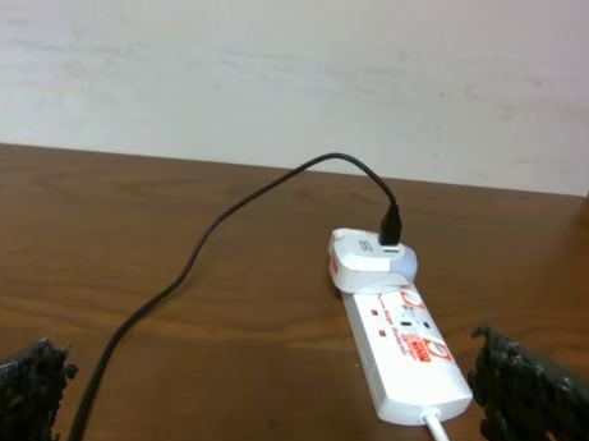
- How far is the black plug at (392, 223) from the end of the gripper fingers? No need to be exact. Tell me briefly.
- It's 0.28 m.
- how much up/down does the arm need to go, in the gripper's frame, to face the white adapter at (418, 385) straight on
No need to be exact. Tell me briefly.
- Should be 0.14 m down.
- Looking at the gripper, is the white adapter at (418, 385) off to its left or its right? Tell me briefly.
- My answer: right.
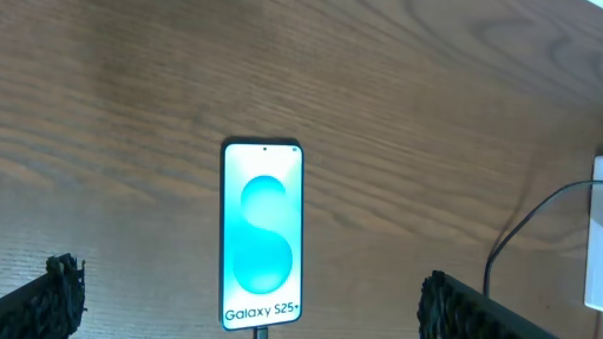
- How far is the phone at (262, 161) from the end of the gripper fingers? No need to be exact. Tell me briefly.
- It's 0.24 m.
